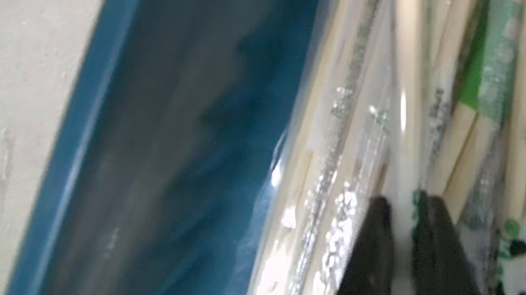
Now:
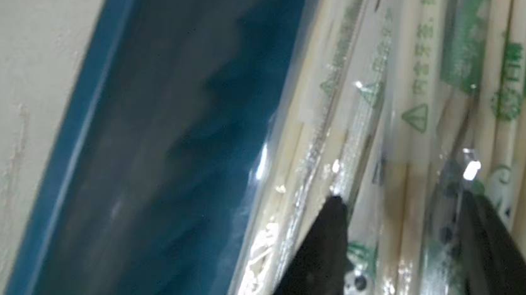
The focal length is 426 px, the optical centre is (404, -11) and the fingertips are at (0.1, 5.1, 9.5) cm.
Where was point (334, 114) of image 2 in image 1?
[345, 142]
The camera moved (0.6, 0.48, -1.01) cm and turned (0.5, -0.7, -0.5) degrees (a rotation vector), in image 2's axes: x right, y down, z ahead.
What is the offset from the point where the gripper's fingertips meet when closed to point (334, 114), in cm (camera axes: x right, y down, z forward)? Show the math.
Same point in image 1: (345, 142)
Lens distortion: small
Without the rotation = (345, 142) rotated by (-0.5, 0.7, 0.5) degrees = (349, 145)
Parallax in y = 145 − 114 = 31 px
Pixels from centre = 145 − (-11) = 156 px
Depth = (focal length × move down − pixels from centre × move ahead) ÷ parallax = (426 × 0.48 − 156 × (-1.01)) ÷ 31 = (204.48 − (-157.56)) ÷ 31 = 362.04 ÷ 31 = 11.7 cm
Right of the camera ≈ -1.9 cm
Down from the camera ≈ 3.2 cm
From the fingertips = (right, down, depth) − fingertips = (-1.9, 3.2, 11.7) − (0.1, 5.1, 9.5) = (-2.0, -1.9, 2.2) cm
Would the fingertips close on that exact spot? no
